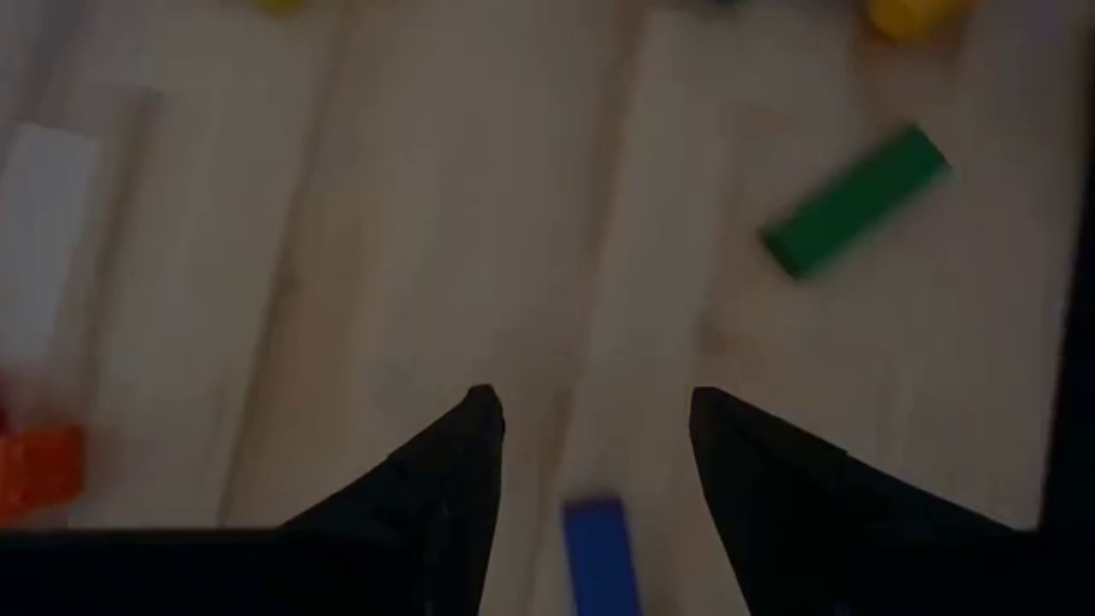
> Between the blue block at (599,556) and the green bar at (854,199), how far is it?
It comes to 174 mm.
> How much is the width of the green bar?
Roughly 27 mm.
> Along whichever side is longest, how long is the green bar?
79 mm end to end.
